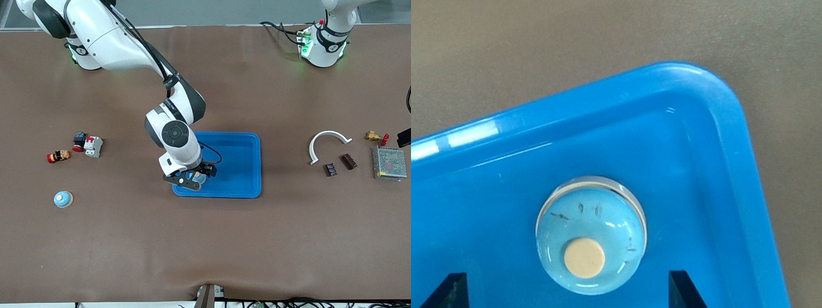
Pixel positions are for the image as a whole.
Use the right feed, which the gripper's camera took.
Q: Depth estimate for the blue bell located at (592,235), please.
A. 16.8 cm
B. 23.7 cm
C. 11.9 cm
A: A
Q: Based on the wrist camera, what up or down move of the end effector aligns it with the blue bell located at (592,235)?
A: up 1.9 cm
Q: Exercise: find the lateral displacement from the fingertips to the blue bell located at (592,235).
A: right 1.2 cm
